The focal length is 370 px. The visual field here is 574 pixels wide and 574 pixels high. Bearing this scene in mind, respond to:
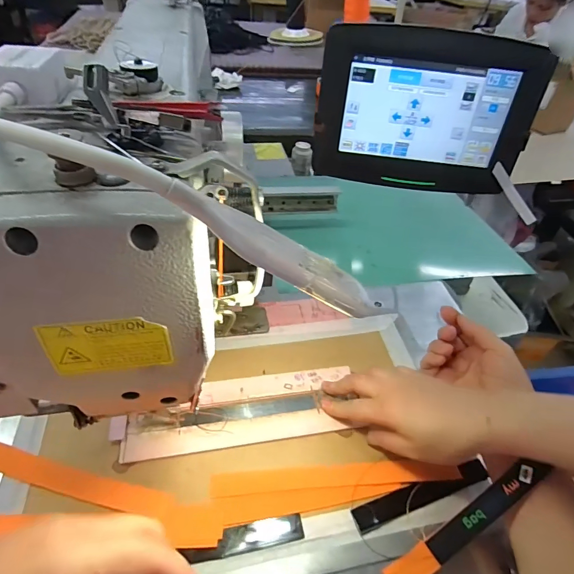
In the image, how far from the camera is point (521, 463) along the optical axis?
0.29 metres

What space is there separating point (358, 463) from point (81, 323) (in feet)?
0.88

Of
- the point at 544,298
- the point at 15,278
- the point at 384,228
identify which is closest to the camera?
the point at 15,278

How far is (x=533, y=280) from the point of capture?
1222mm

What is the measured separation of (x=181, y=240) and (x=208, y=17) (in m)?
1.80

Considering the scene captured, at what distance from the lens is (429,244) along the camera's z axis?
703mm

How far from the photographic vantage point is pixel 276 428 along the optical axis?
364mm

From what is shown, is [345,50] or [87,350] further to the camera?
[345,50]

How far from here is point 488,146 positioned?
0.37m

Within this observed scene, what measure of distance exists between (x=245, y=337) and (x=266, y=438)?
12.1cm

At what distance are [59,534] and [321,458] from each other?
23.3 centimetres

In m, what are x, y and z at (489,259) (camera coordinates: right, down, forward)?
(0.356, -0.049, 0.647)

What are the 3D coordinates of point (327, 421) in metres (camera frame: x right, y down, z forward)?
(0.041, 0.134, 0.372)

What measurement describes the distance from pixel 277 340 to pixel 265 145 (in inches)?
20.85

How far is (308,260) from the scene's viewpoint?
0.631 feet

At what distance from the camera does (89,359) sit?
0.668 feet

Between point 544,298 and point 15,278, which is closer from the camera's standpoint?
point 15,278

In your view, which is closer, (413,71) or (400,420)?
(400,420)

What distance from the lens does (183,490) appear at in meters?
0.32

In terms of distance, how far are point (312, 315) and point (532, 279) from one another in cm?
109.4

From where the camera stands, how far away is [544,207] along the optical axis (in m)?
1.88

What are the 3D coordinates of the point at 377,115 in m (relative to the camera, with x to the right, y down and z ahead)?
(0.089, -0.167, 0.364)

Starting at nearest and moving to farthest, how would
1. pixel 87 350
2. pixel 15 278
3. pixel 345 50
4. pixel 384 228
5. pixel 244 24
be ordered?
pixel 15 278 < pixel 87 350 < pixel 345 50 < pixel 384 228 < pixel 244 24
